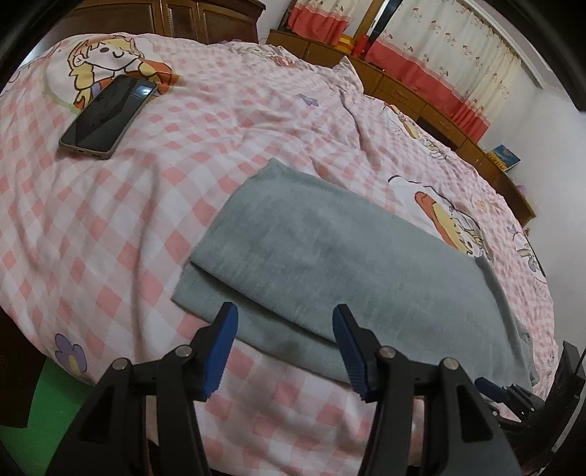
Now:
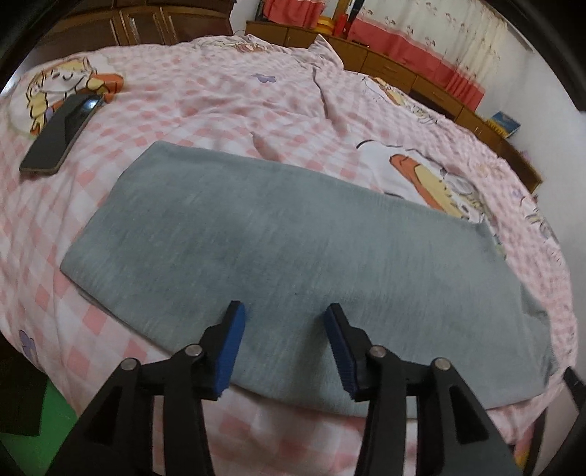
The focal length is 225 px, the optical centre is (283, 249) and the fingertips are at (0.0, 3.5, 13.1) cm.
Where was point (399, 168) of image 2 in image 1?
[422, 205]
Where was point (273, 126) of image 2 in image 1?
[323, 153]
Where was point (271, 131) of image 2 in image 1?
[324, 159]
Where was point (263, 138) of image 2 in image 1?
[325, 167]
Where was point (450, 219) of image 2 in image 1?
[460, 253]
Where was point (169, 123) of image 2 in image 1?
[232, 131]
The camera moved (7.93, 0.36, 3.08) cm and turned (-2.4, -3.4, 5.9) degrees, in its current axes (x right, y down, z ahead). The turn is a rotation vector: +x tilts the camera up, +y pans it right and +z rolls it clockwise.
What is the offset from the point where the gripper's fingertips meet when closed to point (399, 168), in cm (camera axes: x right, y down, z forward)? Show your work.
Match in image 1: (422, 205)
Lens distortion: too large to triangulate
Depth by eye ≈ 27.3 cm
Right of the camera ≈ 16.5 cm
Down from the camera ≈ -11.5 cm
From the fingertips = (right, down, depth) - fingertips = (16.5, -11.5, 27.3) - (0.0, 3.5, 13.1) = (16.5, -15.0, 14.2) cm
If I closed now, would that point be between the fingertips? no
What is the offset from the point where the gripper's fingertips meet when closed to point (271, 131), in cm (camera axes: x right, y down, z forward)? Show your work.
Match in image 1: (324, 159)
Lens distortion: significant, but it mostly cancels in the depth
Without the rotation = (324, 159) rotated by (2.4, 3.4, -5.9) degrees = (329, 142)
Parallax in x = 329 - 271 = 58 px
Pixels from centre = 329 - 283 = 46 px
Depth = (focal length · move right - pixels from centre · move ahead) / parallax = (225 · 7.93 - 46 · 3.08) / 58 = (1784.25 - 141.68) / 58 = 1642.57 / 58 = 28.3 cm
Right of the camera ≈ -1.7 cm
Down from the camera ≈ -16.5 cm
From the fingertips = (right, down, depth) - fingertips = (-1.7, -16.5, 28.3) - (0.0, 3.5, 13.1) = (-1.7, -20.0, 15.2) cm
If I closed now, would that point be between the fingertips? no
